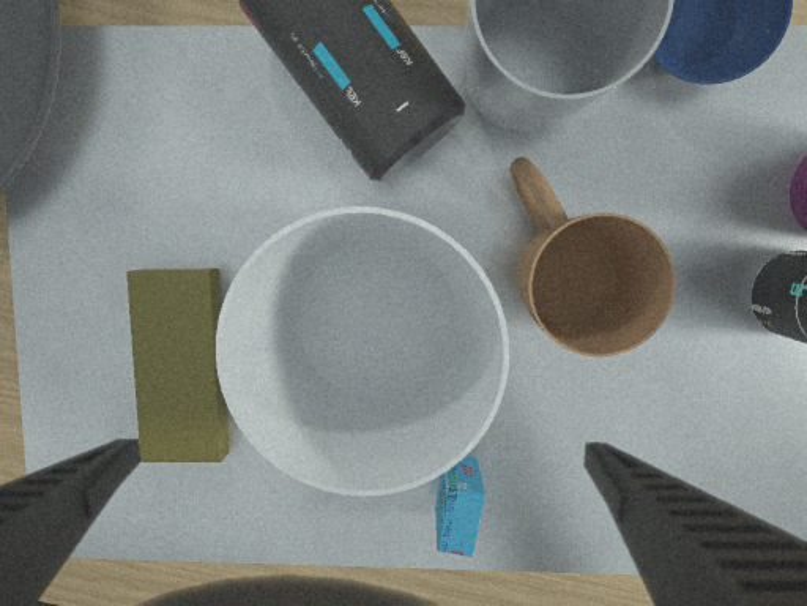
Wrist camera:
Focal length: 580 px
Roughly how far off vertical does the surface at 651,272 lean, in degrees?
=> Approx. 3°
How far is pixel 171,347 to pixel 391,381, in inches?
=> Approx. 5.4 inches
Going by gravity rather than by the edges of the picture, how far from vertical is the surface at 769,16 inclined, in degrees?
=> Approx. 31°
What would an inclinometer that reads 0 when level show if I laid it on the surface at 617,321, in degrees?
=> Approx. 85°
